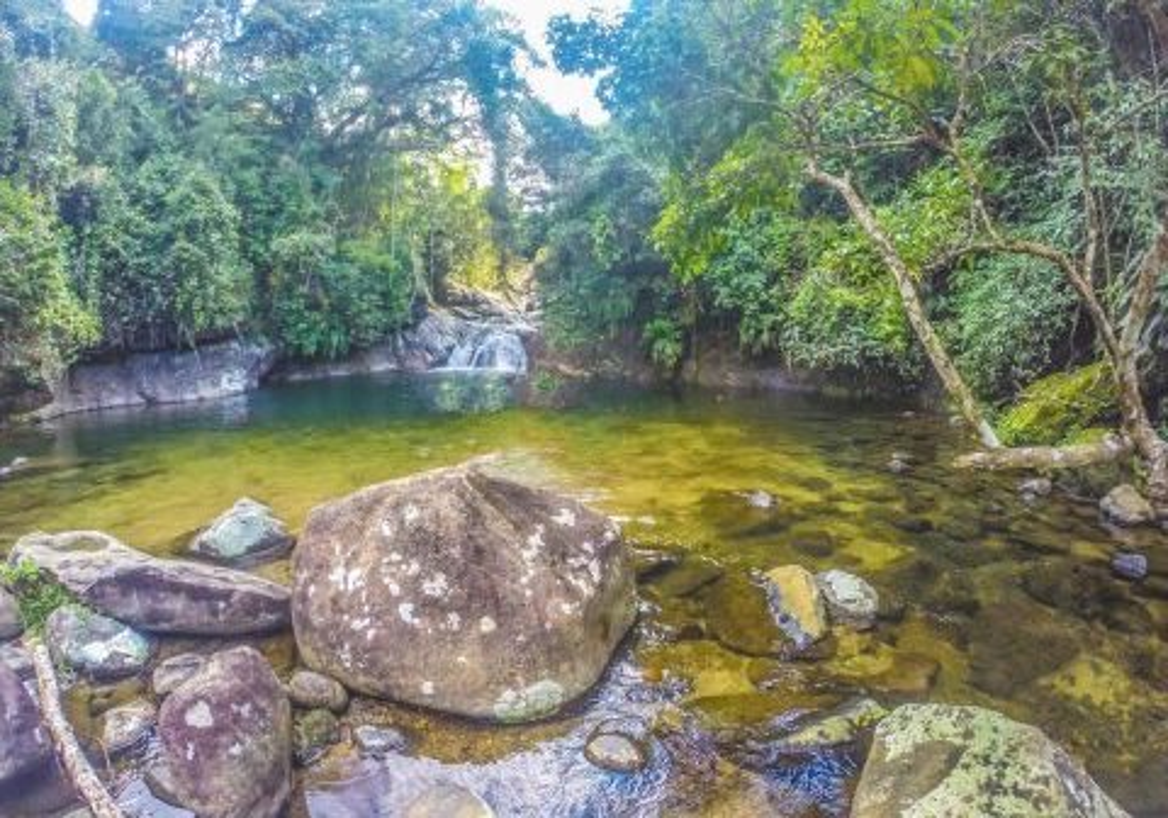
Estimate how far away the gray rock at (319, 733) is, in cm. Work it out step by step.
Opposite edges: (313, 709), (313, 763)
Actual size ~ 28.2 cm
Size in the image = 763 - 709 = 54 px
Focal length ~ 710 px
Distance = focal length * actual size / size in the image = 710 * 28.2 / 54 = 370.8 cm
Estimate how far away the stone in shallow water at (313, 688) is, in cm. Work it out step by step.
Opposite edges: (285, 684), (349, 698)
Actual size ~ 36.0 cm
Size in the image = sqrt((349 - 285)**2 + (698 - 684)**2) = 66 px
Distance = focal length * actual size / size in the image = 710 * 36.0 / 66 = 387.3 cm
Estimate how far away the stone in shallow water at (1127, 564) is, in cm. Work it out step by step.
Opposite edges: (1111, 565), (1148, 565)
Actual size ~ 28.5 cm
Size in the image = 1148 - 1111 = 37 px
Distance = focal length * actual size / size in the image = 710 * 28.5 / 37 = 546.9 cm
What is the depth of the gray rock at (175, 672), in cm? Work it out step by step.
Opposite edges: (153, 692), (203, 654)
Actual size ~ 36.6 cm
Size in the image = sqrt((203 - 153)**2 + (692 - 654)**2) = 63 px
Distance = focal length * actual size / size in the image = 710 * 36.6 / 63 = 412.5 cm
